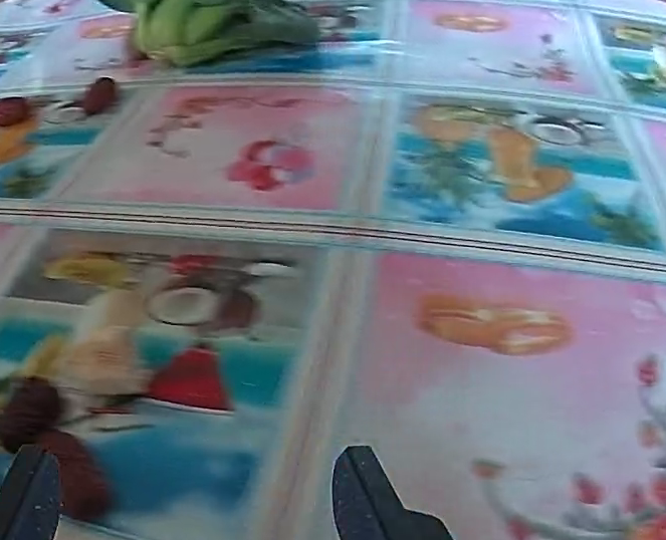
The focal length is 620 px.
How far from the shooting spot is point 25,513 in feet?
0.27

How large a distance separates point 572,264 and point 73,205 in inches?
8.58

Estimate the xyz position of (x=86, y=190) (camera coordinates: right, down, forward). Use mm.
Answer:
(-116, -39, 278)

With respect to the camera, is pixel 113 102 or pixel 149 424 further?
pixel 113 102

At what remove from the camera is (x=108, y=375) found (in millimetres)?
186

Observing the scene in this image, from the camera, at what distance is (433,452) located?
6.68 inches

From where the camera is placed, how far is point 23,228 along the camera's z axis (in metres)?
0.26

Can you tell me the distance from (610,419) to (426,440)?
0.198 ft

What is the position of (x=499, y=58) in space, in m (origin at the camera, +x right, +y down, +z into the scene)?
(0.114, -0.136, 0.381)

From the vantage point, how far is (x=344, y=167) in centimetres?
28.2

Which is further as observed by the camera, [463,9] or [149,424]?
[463,9]

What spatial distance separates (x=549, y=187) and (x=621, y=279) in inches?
2.49

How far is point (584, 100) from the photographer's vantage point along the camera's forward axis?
337mm

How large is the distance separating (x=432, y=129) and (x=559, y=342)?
145 millimetres

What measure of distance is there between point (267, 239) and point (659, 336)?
0.507ft

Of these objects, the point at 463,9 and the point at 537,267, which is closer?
the point at 537,267

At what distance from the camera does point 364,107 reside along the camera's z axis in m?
0.33

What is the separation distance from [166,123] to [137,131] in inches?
0.66

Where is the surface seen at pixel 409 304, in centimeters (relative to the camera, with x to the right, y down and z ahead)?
(2.7, 1.2, 21.4)

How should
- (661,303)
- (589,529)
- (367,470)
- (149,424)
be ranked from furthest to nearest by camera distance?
(661,303), (149,424), (589,529), (367,470)

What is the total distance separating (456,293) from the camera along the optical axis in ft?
0.71

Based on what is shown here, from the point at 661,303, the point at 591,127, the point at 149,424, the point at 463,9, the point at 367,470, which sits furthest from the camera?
the point at 463,9

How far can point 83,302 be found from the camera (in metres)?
0.22
